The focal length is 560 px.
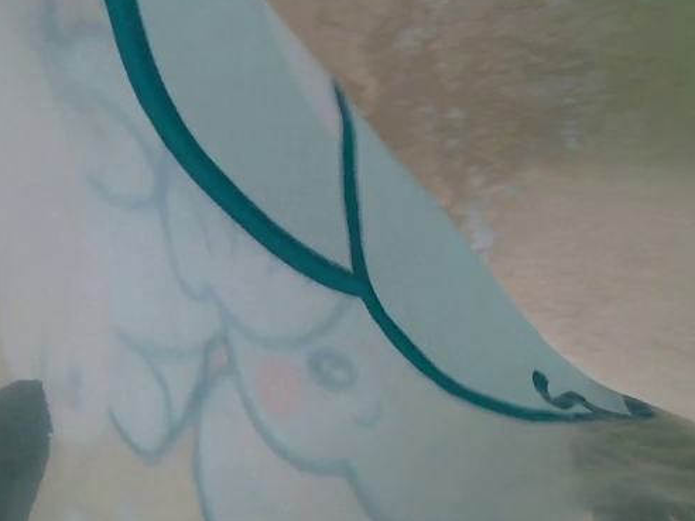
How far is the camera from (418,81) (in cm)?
19.6

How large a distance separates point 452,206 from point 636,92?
0.218 ft

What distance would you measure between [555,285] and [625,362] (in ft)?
0.104

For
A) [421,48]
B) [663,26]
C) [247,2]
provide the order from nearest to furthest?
[663,26] → [421,48] → [247,2]

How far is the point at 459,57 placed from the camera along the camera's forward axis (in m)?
0.190

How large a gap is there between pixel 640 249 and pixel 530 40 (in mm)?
76

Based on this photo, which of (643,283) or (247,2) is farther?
(247,2)

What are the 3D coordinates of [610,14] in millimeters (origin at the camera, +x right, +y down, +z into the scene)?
(82, -77, 174)

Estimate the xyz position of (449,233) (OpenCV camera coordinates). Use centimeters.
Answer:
(3.7, -1.0, 20.6)

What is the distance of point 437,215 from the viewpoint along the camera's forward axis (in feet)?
0.675

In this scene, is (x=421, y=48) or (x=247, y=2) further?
(x=247, y=2)

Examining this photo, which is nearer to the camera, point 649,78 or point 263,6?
point 649,78

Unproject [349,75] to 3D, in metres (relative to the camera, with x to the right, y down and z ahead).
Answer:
(0.001, -0.069, 0.204)

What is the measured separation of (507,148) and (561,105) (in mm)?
21

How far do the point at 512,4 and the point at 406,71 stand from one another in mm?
40

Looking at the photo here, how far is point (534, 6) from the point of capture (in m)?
0.181

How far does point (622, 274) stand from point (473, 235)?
0.048 meters

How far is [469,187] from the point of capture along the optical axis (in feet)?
0.641

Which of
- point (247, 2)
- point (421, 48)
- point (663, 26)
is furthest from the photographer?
point (247, 2)

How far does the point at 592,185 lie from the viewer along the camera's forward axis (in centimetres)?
18.3

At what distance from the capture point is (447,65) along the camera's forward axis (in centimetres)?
19.2

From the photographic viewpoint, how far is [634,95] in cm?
17.5

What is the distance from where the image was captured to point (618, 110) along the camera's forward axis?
0.178m
